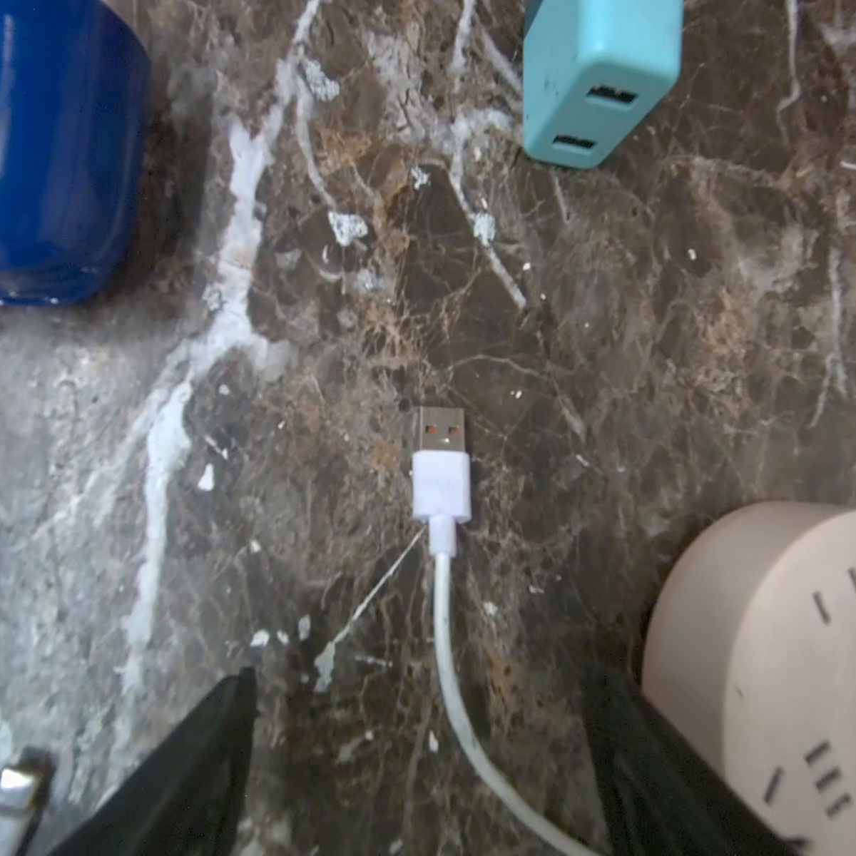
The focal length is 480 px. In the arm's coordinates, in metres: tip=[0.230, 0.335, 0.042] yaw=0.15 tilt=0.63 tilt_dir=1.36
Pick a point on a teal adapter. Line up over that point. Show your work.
Teal adapter: at (604, 48)
Spot straight below the gripper: (394, 650)
Gap right in the image: about 0.038 m
Gap up in the image: about 0.131 m
Image right, in the arm's axes = (cos(yaw), sin(yaw)) = (cos(0.15), sin(0.15)) = (0.989, 0.149)
Image up, in the arm's axes = (-sin(yaw), cos(yaw)) = (-0.149, 0.989)
Move = gap right * image right + gap up * image up = 0.038 * (0.989, 0.149) + 0.131 * (-0.149, 0.989) = (0.018, 0.135) m
Target = tip + move = (0.230, 0.335) + (0.018, 0.135) = (0.248, 0.470) m
Length of the move = sqrt(0.018^2 + 0.135^2) = 0.136 m
Lined up to begin with (within 0.02 m)? 0.136 >= 0.02, so no
